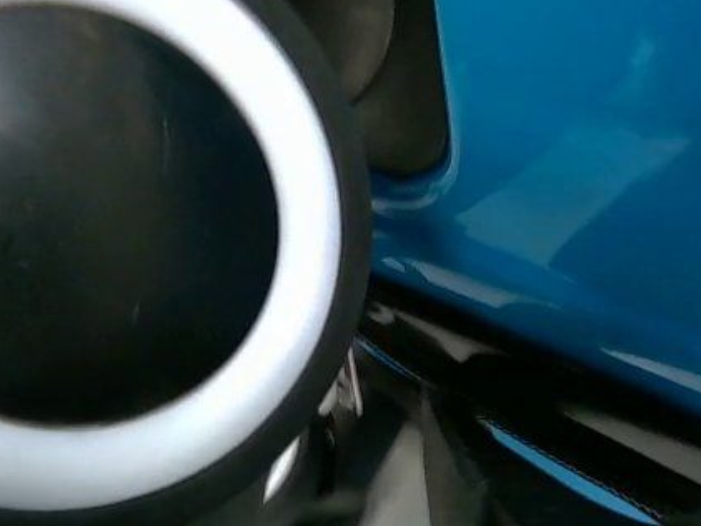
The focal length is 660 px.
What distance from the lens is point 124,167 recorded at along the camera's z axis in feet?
0.211

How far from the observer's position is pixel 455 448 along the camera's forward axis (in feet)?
0.337

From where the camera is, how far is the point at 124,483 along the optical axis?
0.203ft

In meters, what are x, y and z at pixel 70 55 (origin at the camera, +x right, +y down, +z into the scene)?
(-0.026, -0.019, 0.063)

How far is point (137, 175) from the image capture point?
0.213ft

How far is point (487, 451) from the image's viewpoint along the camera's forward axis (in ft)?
0.333

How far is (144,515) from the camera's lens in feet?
0.205

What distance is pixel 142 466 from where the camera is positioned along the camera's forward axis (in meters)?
0.063

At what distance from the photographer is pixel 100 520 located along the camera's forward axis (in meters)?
0.061

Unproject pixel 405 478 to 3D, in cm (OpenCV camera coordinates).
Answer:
(1.9, 7.5, 22.4)

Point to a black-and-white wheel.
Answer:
(57, 197)
